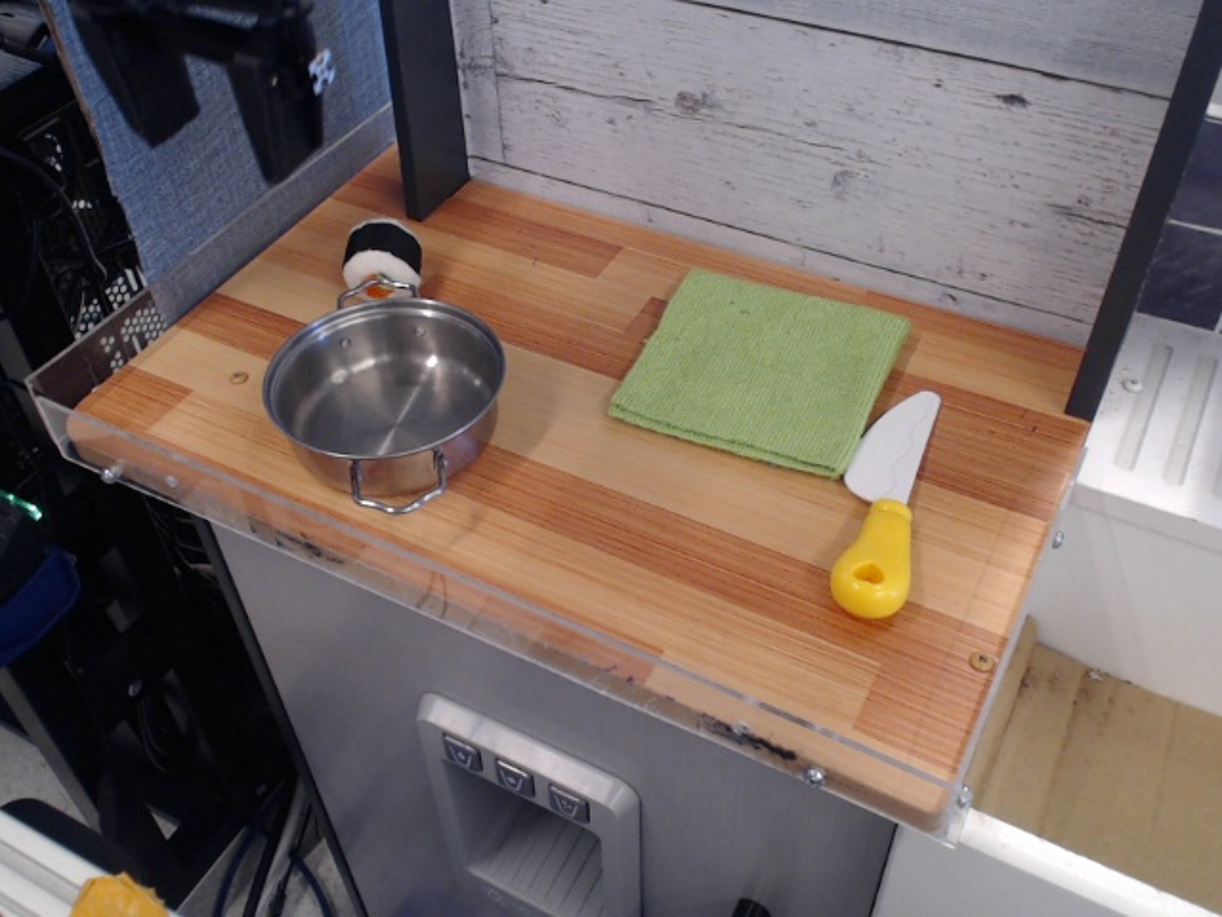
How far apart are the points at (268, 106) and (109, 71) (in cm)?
7.0
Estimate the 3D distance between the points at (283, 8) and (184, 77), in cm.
9.0
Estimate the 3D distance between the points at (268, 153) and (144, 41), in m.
0.057
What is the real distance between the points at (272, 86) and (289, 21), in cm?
2.2
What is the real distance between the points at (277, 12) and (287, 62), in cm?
1.8
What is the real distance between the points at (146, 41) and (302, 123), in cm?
5.6
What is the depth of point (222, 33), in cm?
36.9
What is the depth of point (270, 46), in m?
0.355
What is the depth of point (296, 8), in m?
0.342
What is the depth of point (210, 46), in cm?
37.0
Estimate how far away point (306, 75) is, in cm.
35.8
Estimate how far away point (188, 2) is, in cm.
35.2
